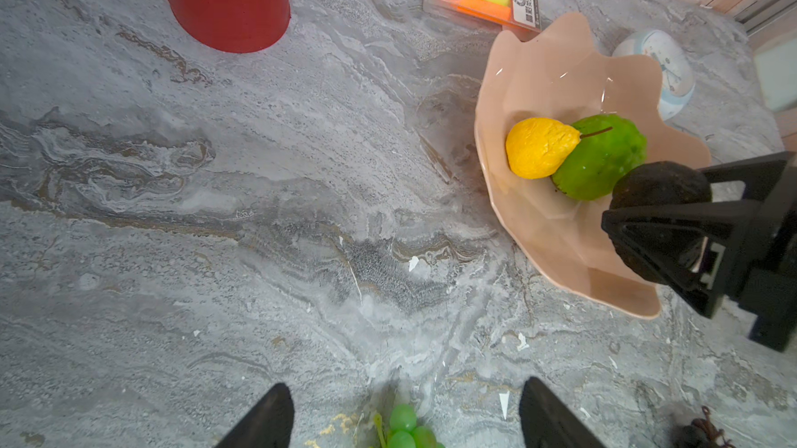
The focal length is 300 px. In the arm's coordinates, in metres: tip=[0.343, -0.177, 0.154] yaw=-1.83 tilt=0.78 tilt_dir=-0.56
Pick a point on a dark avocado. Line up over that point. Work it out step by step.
Dark avocado: at (658, 189)
Spot straight below the gripper: (349, 351)
Gap right in the picture: about 0.192 m
Gap up in the picture: about 0.100 m
Picture right, in the arm's axes = (cos(yaw), sin(yaw)) = (cos(-1.83), sin(-1.83)) = (-0.256, -0.967)
Picture up, in the arm's axes = (-sin(yaw), cos(yaw)) = (0.967, -0.256)
Move = gap right * picture right + gap up * picture up = 0.192 * (-0.256, -0.967) + 0.100 * (0.967, -0.256) = (0.048, -0.211) m
New position = tip + move = (0.343, -0.177) + (0.048, -0.211) = (0.391, -0.388) m
Length of the move = sqrt(0.048^2 + (-0.211)^2) = 0.216 m
Lined up to begin with (within 0.02 m)? 0.216 >= 0.02, so no
